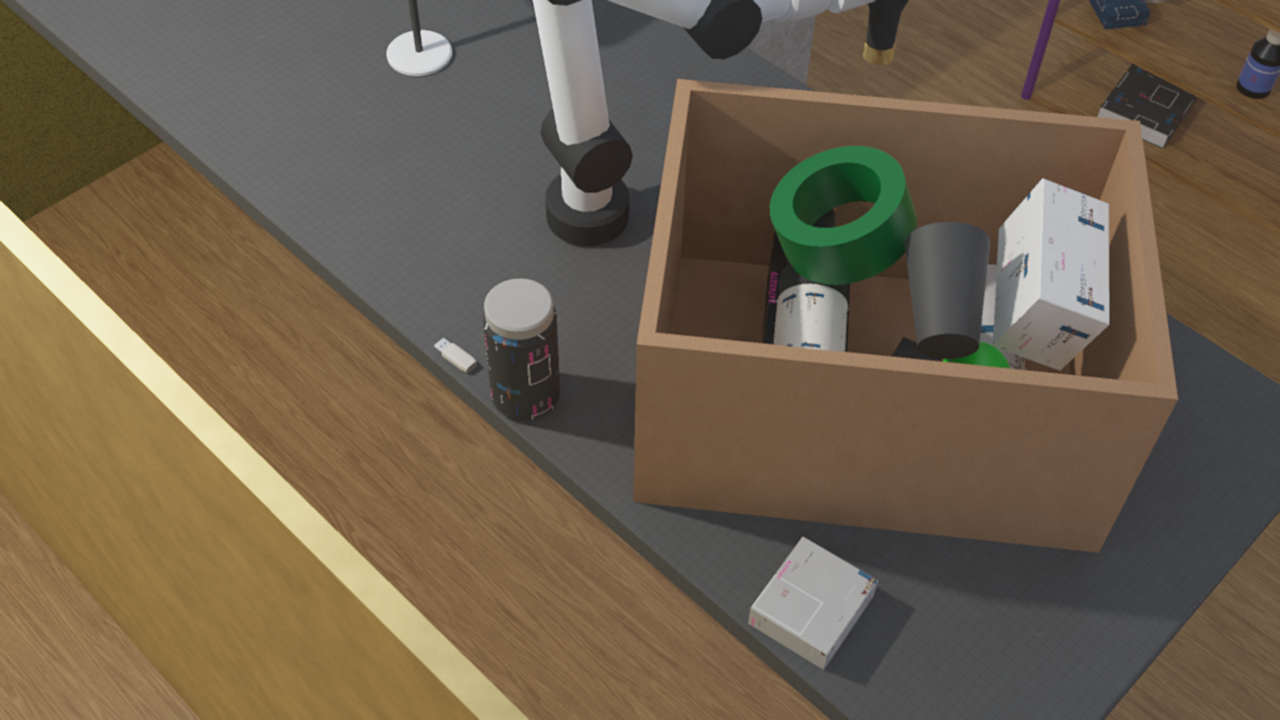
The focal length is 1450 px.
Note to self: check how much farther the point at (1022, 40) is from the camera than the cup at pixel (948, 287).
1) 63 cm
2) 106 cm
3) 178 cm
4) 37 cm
3
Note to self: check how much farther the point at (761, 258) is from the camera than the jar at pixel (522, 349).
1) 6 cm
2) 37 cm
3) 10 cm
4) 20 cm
4
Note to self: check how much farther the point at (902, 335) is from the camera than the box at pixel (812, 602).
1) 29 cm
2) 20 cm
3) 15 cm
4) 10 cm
2
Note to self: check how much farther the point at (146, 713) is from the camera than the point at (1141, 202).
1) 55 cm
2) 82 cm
2
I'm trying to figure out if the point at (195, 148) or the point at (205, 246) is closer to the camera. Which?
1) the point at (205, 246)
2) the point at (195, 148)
2
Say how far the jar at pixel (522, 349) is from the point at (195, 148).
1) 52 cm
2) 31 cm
1
